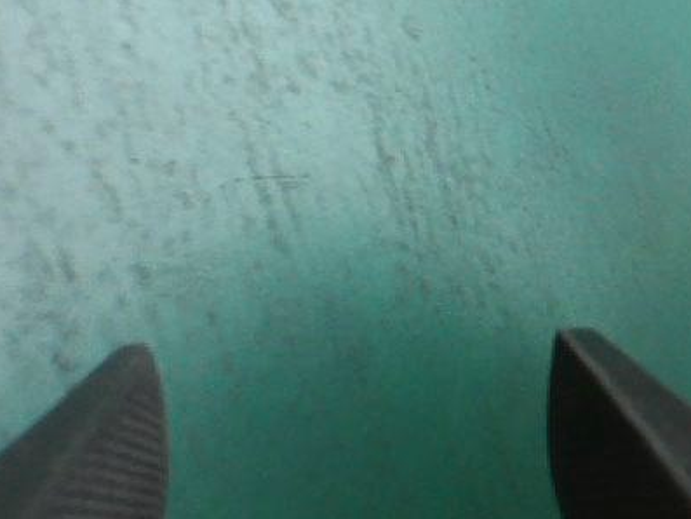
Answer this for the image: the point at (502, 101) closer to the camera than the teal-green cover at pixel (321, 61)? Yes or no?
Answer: no
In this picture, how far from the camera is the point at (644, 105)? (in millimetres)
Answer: about 403 millimetres
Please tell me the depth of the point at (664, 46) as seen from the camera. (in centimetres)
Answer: about 43.4 centimetres
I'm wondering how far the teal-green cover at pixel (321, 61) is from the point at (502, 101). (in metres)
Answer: about 0.090 metres
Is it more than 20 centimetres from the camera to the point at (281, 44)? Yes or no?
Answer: yes
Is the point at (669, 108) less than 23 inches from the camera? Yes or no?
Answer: yes
